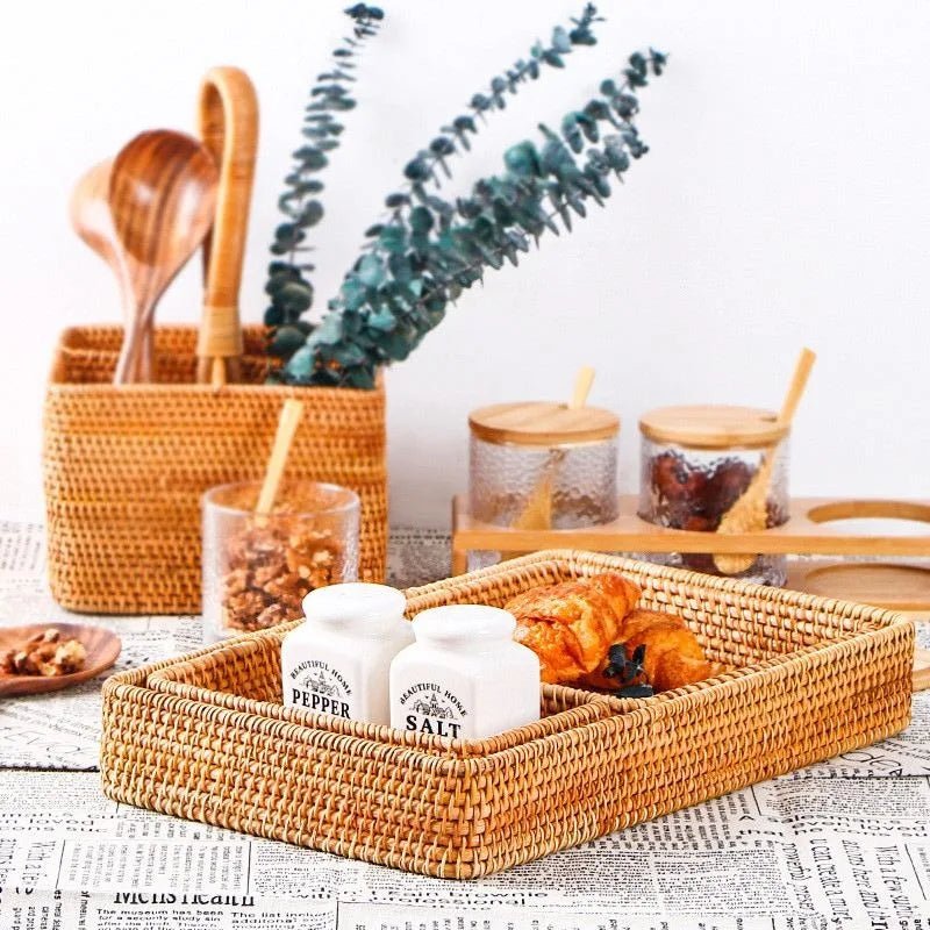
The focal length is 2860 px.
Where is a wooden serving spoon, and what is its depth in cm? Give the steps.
Pixel: (158, 222)
Edges: (128, 380), (174, 131)
Apparent span = √((174 - 128)² + (380 - 131)²) = 253 px
Physical span ≈ 14.6 cm
Depth = focal length × physical span / apparent span = 2860 × 14.6 / 253 = 165.0 cm
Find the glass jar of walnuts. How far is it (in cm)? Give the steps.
Pixel: (273, 552)
Edges: (204, 603), (355, 493)
Apparent span = √((355 - 204)² + (603 - 493)²) = 187 px
Physical span ≈ 10.0 cm
Depth = focal length × physical span / apparent span = 2860 × 10.0 / 187 = 152.9 cm
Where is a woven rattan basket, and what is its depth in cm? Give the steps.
Pixel: (514, 772)
Edges: (107, 784), (909, 679)
Apparent span = √((909 - 107)² + (784 - 679)²) = 809 px
Physical span ≈ 36.1 cm
Depth = focal length × physical span / apparent span = 2860 × 36.1 / 809 = 127.6 cm
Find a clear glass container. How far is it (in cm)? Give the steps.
Pixel: (714, 479)
Edges: (684, 407), (756, 581)
Apparent span = √((756 - 684)² + (581 - 407)²) = 188 px
Physical span ≈ 10.8 cm
Depth = focal length × physical span / apparent span = 2860 × 10.8 / 188 = 164.3 cm
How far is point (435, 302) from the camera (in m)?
1.634
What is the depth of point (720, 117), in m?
1.803
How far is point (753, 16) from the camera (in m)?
1.790
